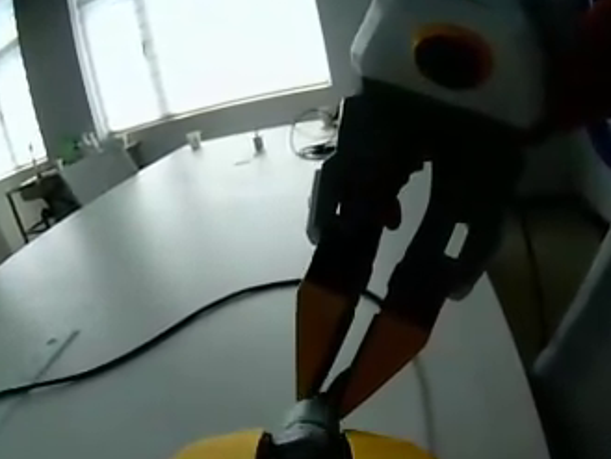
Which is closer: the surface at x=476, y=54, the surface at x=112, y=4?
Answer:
surface at x=476, y=54
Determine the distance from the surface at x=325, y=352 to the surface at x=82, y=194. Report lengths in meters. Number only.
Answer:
1.53
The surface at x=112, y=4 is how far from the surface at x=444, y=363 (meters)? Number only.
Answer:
3.08
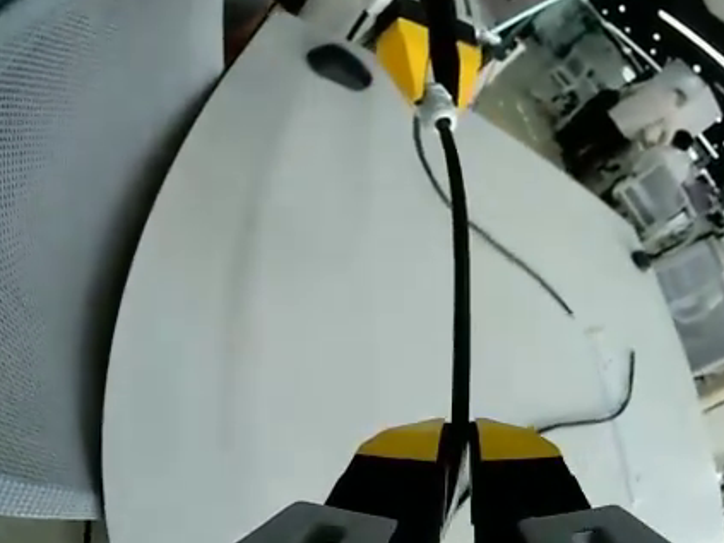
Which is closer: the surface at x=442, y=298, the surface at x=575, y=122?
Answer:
surface at x=442, y=298
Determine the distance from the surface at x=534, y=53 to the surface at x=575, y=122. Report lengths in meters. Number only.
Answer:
1.77
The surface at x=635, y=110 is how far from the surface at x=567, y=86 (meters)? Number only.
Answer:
1.28
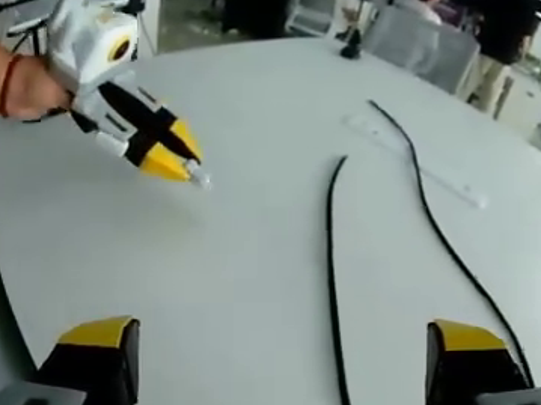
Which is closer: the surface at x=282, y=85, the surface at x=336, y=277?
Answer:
surface at x=336, y=277
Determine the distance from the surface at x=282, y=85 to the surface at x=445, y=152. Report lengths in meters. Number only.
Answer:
0.37
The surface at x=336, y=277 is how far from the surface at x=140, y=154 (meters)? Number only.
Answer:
0.22
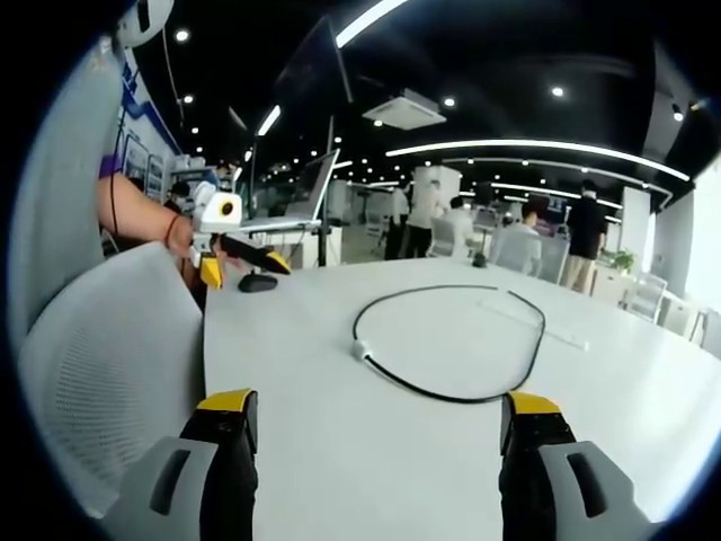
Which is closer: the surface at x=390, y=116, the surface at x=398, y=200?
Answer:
surface at x=390, y=116
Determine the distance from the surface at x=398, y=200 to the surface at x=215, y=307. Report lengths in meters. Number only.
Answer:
4.00
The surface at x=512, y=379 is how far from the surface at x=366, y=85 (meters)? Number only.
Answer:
3.05
